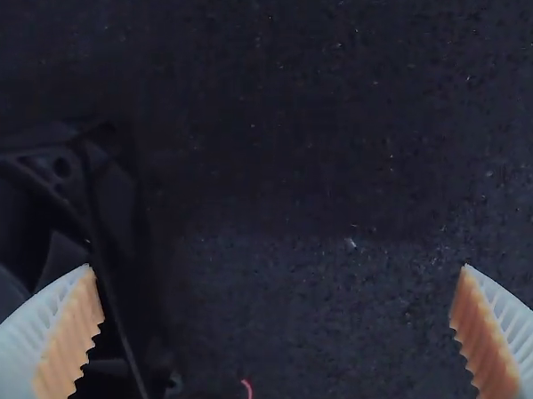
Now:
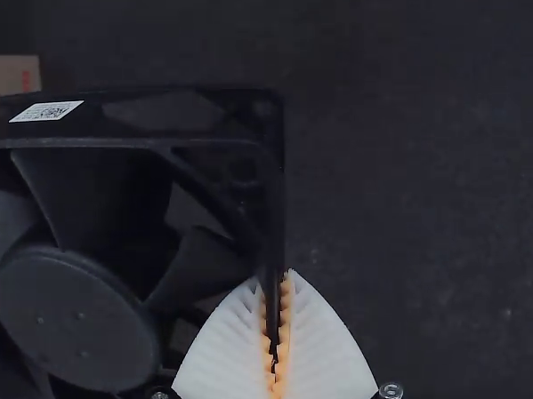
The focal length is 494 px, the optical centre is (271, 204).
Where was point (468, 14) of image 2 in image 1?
[370, 181]
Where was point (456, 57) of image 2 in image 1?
[321, 265]
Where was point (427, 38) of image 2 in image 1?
[264, 226]
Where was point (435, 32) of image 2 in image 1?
[284, 214]
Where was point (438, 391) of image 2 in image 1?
out of view
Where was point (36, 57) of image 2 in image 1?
out of view
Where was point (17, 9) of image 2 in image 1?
out of view
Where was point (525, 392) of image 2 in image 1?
out of view
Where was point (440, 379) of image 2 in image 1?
out of view
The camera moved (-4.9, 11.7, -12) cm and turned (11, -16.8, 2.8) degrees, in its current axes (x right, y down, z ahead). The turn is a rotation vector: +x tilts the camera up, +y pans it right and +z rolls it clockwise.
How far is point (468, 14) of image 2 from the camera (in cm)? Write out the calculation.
Match in image 1: (370, 181)
Lens distortion: too large to triangulate
Depth ≈ 22.6 cm
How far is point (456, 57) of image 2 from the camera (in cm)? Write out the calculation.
Match in image 1: (321, 265)
Lens distortion: too large to triangulate
Depth ≈ 23.4 cm
